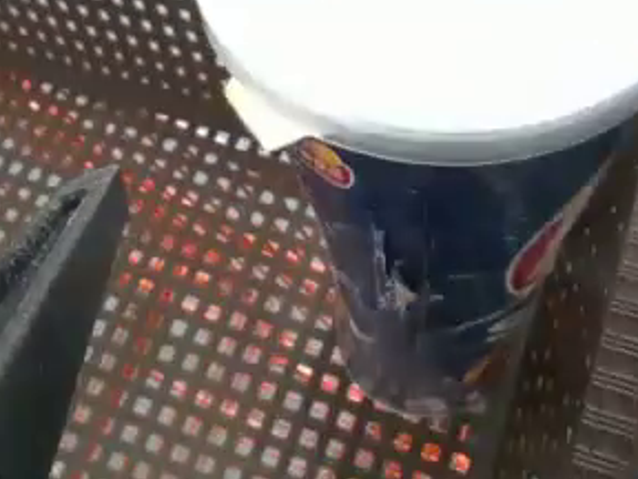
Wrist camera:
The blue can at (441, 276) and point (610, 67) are 4.8 centimeters apart.
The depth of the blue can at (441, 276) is 12.3 centimeters.
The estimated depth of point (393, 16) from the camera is 9.1 centimeters.
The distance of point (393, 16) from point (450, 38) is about 0.8 centimeters.
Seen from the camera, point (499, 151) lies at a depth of 8.8 centimeters.
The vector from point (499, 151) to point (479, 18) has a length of 1.7 centimeters.
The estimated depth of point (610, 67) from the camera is 8.6 centimeters.
